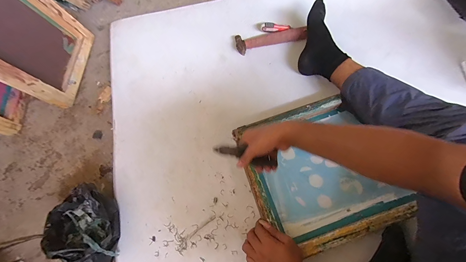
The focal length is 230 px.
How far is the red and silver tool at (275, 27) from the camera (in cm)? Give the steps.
Opposite edges: (260, 27), (291, 27)
Actual size across the line of sight ≈ 11.2 cm
Size in the image = 291 − 260 = 31 px
Distance from the camera = focal length × actual size / size in the image = 230 × 11.2 / 31 = 83.1 cm
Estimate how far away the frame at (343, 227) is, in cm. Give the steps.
Opposite edges: (232, 132), (415, 210)
Actual size across the line of sight ≈ 51.9 cm
Size in the image = √((415 − 232)² + (210 − 132)²) = 199 px
Distance from the camera = focal length × actual size / size in the image = 230 × 51.9 / 199 = 60.0 cm
